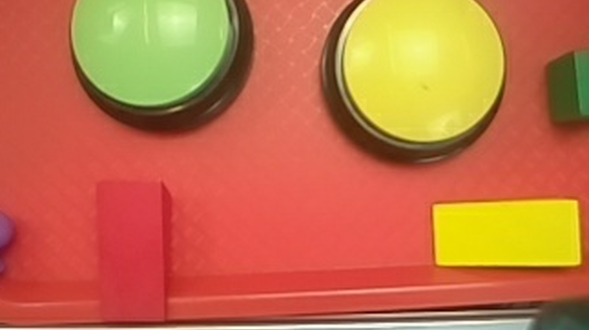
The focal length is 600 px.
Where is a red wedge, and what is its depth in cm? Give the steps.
Pixel: (132, 252)
Edge pixels: (134, 183), (134, 321)
Size in pixels = 321 - 183 = 138 px
Physical size ≈ 6.4 cm
Depth = focal length × physical size / size in pixels = 600 × 6.4 / 138 = 27.8 cm
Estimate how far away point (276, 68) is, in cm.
29.6
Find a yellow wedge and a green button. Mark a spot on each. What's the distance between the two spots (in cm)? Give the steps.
Yellow wedge: at (506, 234), depth ≈ 28.0 cm
Green button: at (154, 31), depth ≈ 26.5 cm
Gap across the image ≈ 18.5 cm
Depth gap = 28.0 - 26.5 = 1.5 cm
Straight-line distance = √(gap across the image² + depth gap²) = √(18.5² + 1.5²) = 18.6 cm
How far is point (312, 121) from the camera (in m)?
0.295
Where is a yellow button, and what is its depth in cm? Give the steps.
Pixel: (422, 64)
Edge pixels: (336, 61), (504, 61)
Size in pixels = 504 - 336 = 168 px
Physical size ≈ 7.5 cm
Depth = focal length × physical size / size in pixels = 600 × 7.5 / 168 = 26.8 cm
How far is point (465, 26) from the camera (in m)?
0.265
